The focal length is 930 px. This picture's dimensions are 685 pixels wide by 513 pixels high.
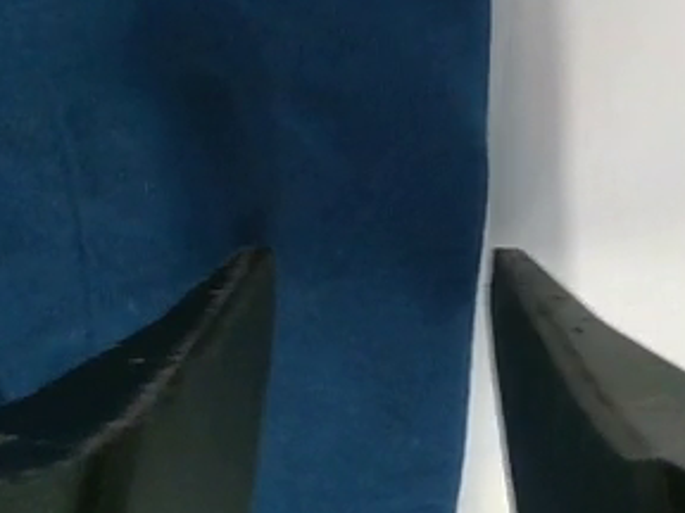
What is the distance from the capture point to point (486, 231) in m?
0.17

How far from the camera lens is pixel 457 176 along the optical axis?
145 millimetres

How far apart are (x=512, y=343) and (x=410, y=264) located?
34 millimetres

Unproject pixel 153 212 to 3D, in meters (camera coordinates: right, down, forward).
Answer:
(-0.030, -0.007, 0.146)

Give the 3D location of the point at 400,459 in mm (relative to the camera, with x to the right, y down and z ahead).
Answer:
(10, 36, 172)

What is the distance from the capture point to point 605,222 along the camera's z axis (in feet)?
0.53

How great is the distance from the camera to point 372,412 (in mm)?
166

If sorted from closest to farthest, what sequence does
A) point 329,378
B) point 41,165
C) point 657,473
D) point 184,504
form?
1. point 657,473
2. point 184,504
3. point 41,165
4. point 329,378

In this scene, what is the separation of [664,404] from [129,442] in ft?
0.15

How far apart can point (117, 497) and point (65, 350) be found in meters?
0.09

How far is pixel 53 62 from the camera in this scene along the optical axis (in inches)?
5.22

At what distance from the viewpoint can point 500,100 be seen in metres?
0.15

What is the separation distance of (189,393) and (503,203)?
3.47 inches

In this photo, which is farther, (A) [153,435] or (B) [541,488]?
(B) [541,488]

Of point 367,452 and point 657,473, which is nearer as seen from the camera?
point 657,473

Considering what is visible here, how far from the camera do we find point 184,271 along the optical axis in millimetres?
151

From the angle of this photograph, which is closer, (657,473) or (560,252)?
(657,473)

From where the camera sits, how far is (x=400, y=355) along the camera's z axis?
0.16 metres

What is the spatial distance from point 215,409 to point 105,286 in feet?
0.18

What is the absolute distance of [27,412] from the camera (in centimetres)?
8.4

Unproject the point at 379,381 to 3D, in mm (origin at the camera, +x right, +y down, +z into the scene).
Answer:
(6, 21, 163)

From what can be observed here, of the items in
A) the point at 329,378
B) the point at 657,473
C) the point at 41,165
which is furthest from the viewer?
the point at 329,378

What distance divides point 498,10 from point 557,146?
2.6cm
